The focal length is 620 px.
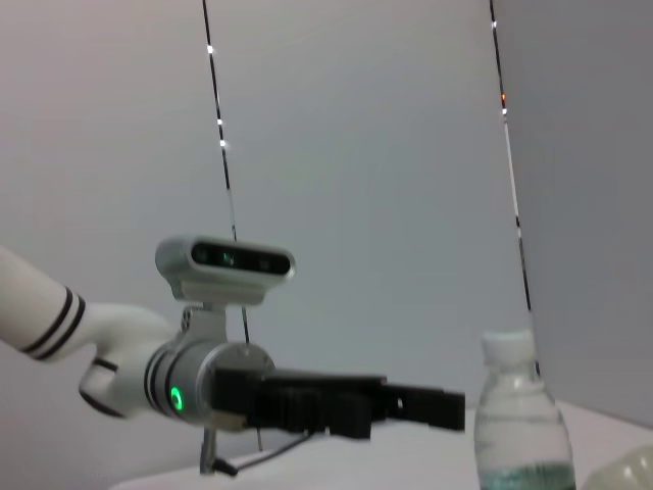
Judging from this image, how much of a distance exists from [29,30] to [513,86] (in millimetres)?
640

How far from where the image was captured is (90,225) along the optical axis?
78.0cm

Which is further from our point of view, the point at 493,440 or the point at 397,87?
the point at 397,87

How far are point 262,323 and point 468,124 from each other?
1.338 ft

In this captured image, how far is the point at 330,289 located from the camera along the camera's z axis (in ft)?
2.79

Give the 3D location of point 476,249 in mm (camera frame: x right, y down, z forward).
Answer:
(208, 4, 896)

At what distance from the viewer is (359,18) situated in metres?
0.86

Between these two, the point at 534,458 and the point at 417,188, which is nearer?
the point at 534,458

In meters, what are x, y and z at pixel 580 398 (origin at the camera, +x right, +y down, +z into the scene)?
(0.328, 0.202, 0.829)

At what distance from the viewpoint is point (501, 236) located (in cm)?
90.4

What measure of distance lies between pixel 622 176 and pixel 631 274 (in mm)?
112

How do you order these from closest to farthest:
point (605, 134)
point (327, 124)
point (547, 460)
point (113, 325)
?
point (547, 460) → point (113, 325) → point (605, 134) → point (327, 124)

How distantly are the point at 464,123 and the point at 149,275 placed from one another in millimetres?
486

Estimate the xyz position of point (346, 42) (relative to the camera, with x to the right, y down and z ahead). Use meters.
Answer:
(0.018, -0.282, 0.855)

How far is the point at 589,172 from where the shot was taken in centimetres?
75.3

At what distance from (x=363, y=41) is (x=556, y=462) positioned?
0.64m

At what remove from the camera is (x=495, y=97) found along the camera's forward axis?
2.962ft

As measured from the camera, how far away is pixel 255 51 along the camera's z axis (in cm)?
82.9

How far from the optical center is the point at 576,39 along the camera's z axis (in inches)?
29.38

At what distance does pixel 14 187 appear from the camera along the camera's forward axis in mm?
760

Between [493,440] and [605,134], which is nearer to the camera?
[493,440]

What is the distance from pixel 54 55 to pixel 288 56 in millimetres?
292

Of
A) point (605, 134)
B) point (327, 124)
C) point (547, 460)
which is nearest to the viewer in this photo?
point (547, 460)
